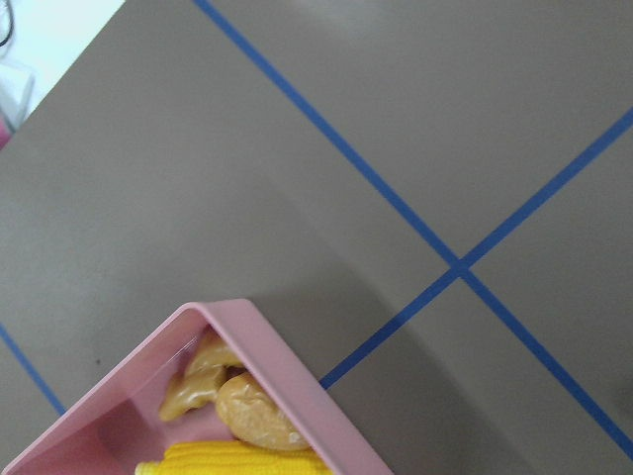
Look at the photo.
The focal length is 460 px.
The distance from the camera to the potato @ <259, 416> is 37.9 cm.
The estimated depth of the spot at <344, 455> from the camera is 34.5 cm.
The potato @ <259, 416> lies at a distance from the spot at <231, 235> of about 16.1 cm.
Measured in 3D, the distance from the spot at <5, 423> to the spot at <344, 455> is 38.9 cm.
As for the spot at <72, 415> and the spot at <75, 139>, the farther away is the spot at <75, 139>.
Of the spot at <231, 235> and the spot at <611, 287>, the more remote from the camera is the spot at <231, 235>.
